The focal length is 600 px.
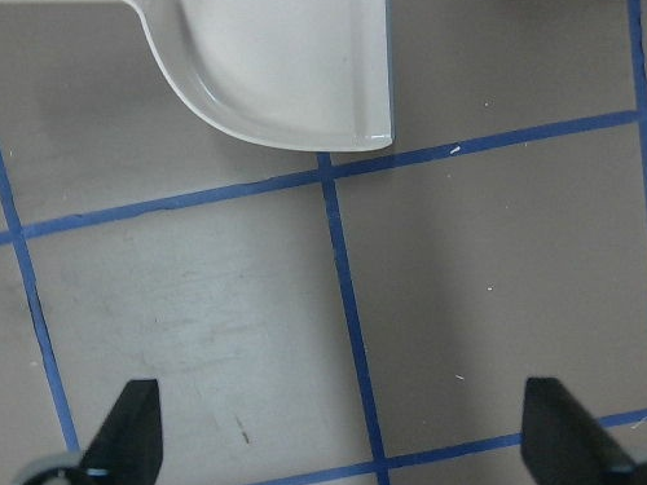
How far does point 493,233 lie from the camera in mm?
455

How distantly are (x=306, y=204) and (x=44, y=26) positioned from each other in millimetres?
234

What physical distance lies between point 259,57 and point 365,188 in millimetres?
122

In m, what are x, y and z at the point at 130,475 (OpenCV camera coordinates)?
(-0.035, 0.042, 0.108)

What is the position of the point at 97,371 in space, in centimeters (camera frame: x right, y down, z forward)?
(-17.3, 9.9, 45.1)

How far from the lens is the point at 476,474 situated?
1.534 feet

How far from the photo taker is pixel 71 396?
1.482 ft

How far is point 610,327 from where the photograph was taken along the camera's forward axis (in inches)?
18.26

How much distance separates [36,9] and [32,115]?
0.078 m

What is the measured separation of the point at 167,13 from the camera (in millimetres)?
418

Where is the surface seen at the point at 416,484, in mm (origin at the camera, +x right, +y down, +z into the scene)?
(71, 187, 467)

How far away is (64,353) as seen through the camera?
1.474 ft

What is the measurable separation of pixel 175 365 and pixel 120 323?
52 mm

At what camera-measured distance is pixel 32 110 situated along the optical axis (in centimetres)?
43.5

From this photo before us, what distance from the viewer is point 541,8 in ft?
1.462

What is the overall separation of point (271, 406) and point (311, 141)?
20.3cm

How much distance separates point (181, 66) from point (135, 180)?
0.299 feet

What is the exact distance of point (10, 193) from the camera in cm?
43.9
